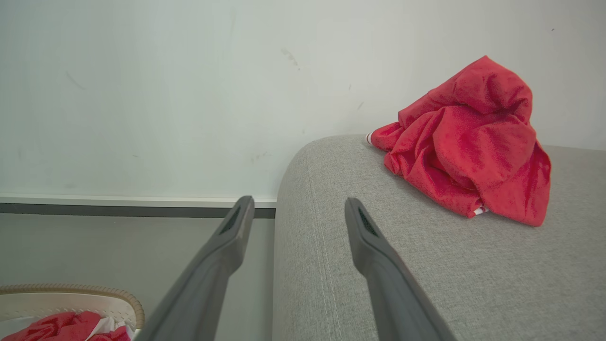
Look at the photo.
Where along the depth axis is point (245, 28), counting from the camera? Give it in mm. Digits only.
407
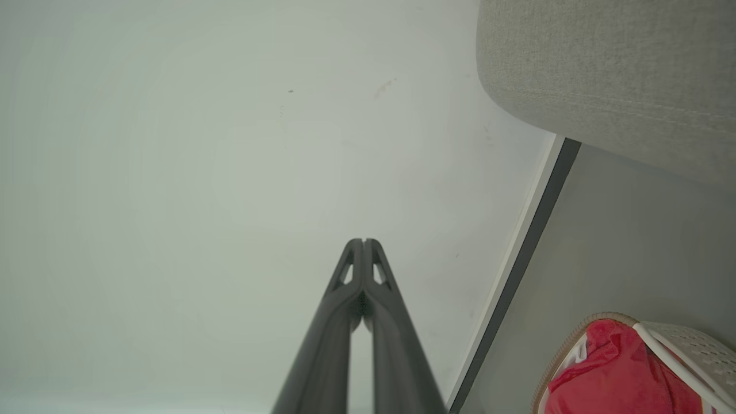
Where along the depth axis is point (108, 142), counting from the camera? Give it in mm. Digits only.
523
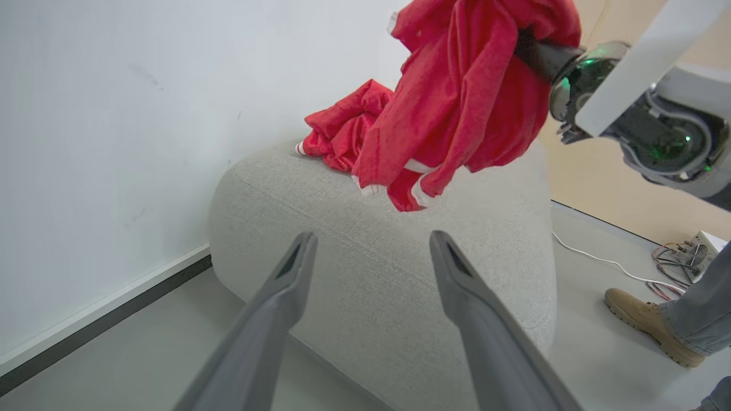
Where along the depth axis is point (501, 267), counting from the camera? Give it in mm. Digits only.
364
